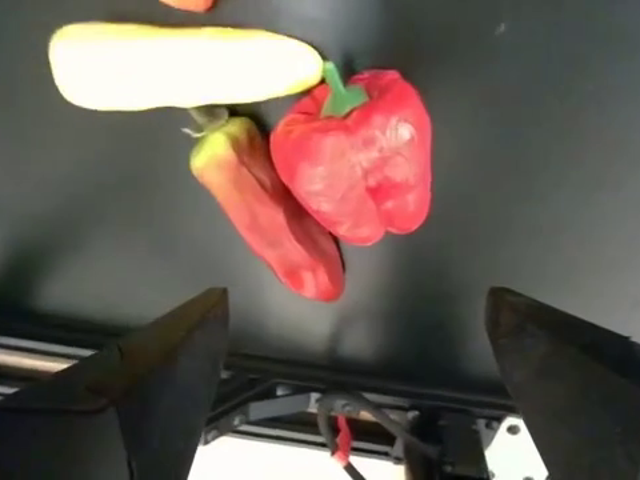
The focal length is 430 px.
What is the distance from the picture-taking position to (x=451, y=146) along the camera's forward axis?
22.6 centimetres

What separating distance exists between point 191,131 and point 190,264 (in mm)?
87

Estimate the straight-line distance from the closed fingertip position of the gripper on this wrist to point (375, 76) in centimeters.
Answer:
11.8

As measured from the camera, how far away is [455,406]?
30.0 cm

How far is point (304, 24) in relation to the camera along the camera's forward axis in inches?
8.08

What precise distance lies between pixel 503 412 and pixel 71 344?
313mm

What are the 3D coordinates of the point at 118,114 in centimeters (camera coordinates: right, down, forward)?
(-10.9, -6.8, 23.6)

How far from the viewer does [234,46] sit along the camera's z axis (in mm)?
188

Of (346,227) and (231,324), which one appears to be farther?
(231,324)

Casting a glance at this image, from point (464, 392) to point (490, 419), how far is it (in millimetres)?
25

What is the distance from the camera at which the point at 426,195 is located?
189 mm

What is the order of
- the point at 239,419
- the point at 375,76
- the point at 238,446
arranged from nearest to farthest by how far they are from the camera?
1. the point at 375,76
2. the point at 239,419
3. the point at 238,446

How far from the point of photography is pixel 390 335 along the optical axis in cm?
28.9

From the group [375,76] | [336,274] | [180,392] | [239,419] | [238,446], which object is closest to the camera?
[180,392]

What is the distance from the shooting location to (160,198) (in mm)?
258

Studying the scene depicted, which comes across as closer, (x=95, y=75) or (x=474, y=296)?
(x=95, y=75)

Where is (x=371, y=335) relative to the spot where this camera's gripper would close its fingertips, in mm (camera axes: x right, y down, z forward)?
(22, 46, 181)

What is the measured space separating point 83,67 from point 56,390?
0.176 m

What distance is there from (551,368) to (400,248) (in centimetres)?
17.6

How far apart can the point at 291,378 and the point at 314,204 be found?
17.1cm

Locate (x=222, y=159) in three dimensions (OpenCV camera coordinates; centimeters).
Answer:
(-4.8, -4.0, 21.4)

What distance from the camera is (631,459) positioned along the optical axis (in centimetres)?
6.4

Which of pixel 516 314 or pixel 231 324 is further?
pixel 231 324

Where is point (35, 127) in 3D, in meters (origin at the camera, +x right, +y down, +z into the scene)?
(-0.161, -0.064, 0.245)

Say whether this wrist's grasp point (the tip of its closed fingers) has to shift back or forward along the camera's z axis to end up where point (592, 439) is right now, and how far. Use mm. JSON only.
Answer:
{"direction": "back", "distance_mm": 37}

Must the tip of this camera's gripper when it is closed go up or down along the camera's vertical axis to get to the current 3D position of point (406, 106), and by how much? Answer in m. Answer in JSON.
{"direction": "up", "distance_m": 0.071}

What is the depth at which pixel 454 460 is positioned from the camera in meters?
0.265
